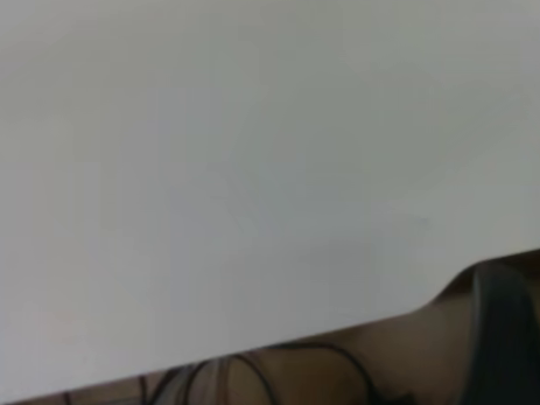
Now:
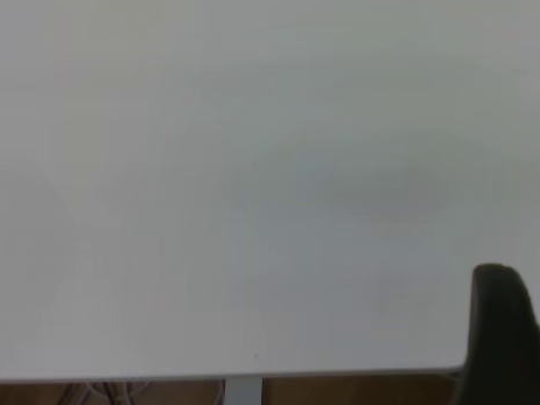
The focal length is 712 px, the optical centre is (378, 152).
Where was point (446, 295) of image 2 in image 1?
[395, 250]
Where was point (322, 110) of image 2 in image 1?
[246, 93]
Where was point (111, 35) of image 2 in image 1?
[14, 52]
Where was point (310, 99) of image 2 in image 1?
[232, 84]
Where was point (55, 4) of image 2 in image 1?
out of view
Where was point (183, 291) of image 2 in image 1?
[155, 295]
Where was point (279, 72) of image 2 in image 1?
[194, 61]
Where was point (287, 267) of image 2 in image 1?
[246, 254]
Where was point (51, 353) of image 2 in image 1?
[49, 374]
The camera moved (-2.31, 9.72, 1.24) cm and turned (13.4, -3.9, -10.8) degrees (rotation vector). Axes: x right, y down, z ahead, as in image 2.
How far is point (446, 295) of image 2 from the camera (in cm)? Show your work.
Match in image 1: (395, 250)
Lens distortion: small
Without the rotation = (395, 250) rotated by (-13.4, 3.9, 10.8) degrees = (410, 435)
Disparity in y = 435 - 295 = 140 px
Pixels from centre = 435 - 152 = 283 px
Depth = (focal length × move down - pixels from centre × move ahead) / disparity = (712 × 9.72 - 283 × 1.24) / 140 = (6920.64 - 350.92) / 140 = 6569.72 / 140 = 46.9 cm
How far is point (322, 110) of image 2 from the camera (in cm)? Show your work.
Match in image 1: (246, 93)
Lens distortion: small
Without the rotation = (246, 93) rotated by (-13.4, 3.9, 10.8) degrees = (293, 240)
Disparity in y = 240 - 110 = 130 px
Pixels from centre = 240 - 152 = 88 px
Depth = (focal length × move down - pixels from centre × move ahead) / disparity = (712 × 9.72 - 88 × 1.24) / 130 = (6920.64 - 109.12) / 130 = 6811.52 / 130 = 52.4 cm
